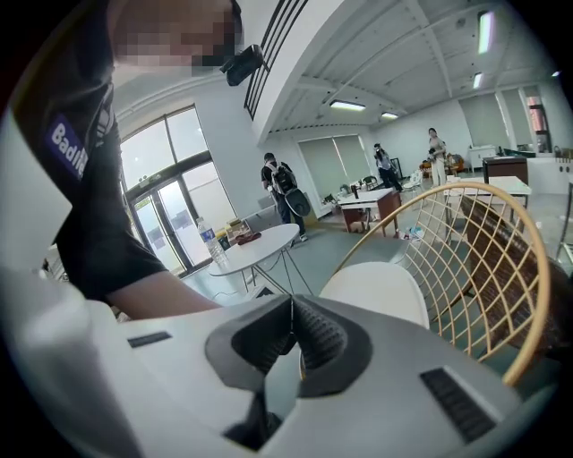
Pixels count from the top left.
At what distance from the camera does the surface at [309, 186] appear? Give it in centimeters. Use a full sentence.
From where the picture was taken, the surface at [309, 186] is about 398.8 cm away.
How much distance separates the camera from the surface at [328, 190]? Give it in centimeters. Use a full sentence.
Seen from the camera, the surface at [328, 190] lies at a depth of 441.0 cm.
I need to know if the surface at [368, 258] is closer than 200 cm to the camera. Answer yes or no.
yes
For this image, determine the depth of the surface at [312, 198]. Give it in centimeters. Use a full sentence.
Looking through the camera, the surface at [312, 198] is about 405.6 cm away.
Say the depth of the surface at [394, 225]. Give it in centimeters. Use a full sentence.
The distance from the camera to the surface at [394, 225] is 152.2 cm.
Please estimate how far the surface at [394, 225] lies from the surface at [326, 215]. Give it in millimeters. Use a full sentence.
The 3D distance between the surface at [394, 225] and the surface at [326, 215] comes to 2833 mm.
